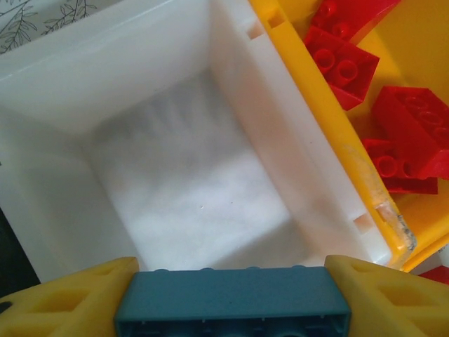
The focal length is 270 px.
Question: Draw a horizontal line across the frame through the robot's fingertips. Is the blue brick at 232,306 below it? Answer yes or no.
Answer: yes

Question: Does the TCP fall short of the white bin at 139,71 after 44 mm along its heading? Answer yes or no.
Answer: yes

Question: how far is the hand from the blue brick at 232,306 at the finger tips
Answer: 28 mm

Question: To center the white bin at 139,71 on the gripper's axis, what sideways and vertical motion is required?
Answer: 49 mm left, then 55 mm up

